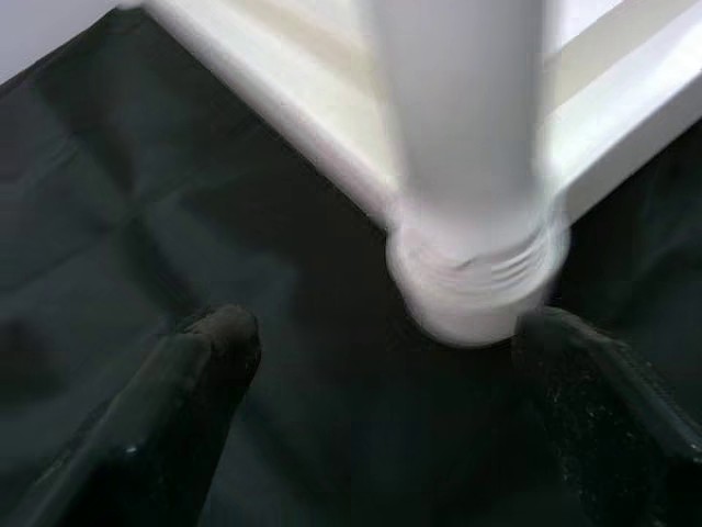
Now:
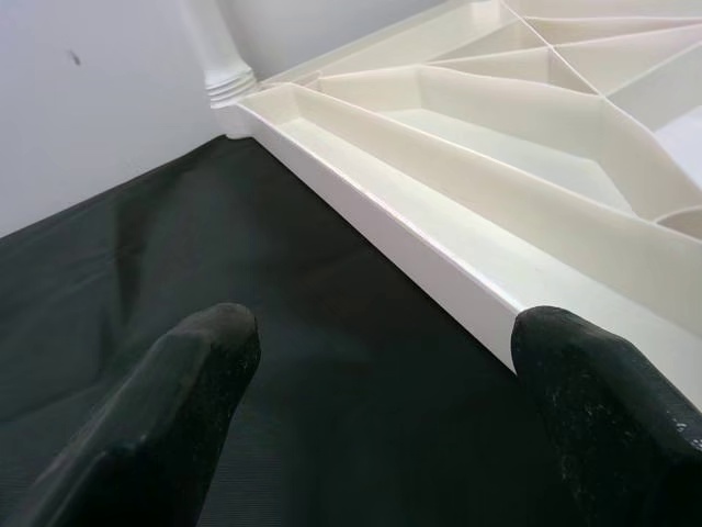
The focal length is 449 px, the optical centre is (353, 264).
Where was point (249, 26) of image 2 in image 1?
out of view
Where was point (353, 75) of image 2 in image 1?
out of view
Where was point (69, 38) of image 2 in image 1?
out of view
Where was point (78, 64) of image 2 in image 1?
out of view
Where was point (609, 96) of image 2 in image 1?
out of view
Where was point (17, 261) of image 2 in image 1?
out of view
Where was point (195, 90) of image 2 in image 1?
out of view
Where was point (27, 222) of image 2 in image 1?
out of view
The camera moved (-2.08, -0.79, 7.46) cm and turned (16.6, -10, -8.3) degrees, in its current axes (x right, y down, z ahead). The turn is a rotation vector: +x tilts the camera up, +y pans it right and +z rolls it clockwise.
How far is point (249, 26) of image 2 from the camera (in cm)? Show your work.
Match in image 1: out of view, so can't triangulate
Depth by eye ≈ 41.4 cm
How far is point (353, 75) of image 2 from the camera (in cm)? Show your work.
Match in image 1: out of view, so can't triangulate
Depth by eye ≈ 34.8 cm
